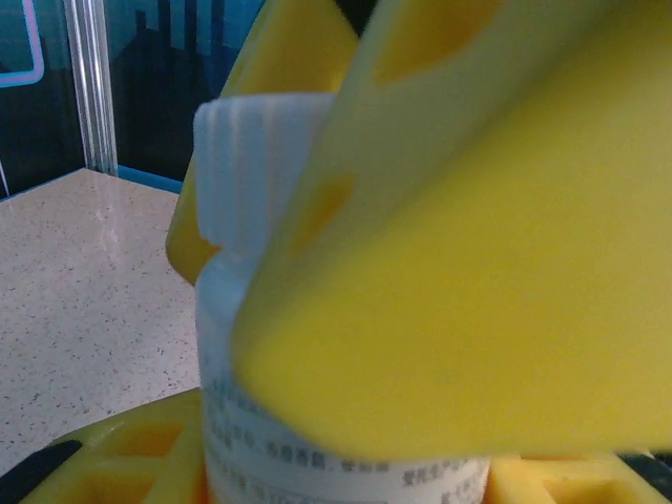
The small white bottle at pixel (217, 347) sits 5 cm from the camera.
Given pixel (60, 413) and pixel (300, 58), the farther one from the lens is pixel (60, 413).
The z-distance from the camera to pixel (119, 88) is 68 cm.
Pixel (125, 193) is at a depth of 65 cm.
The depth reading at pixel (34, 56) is 58 cm.
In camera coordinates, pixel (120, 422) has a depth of 7 cm.
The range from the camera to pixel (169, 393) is 36 cm.
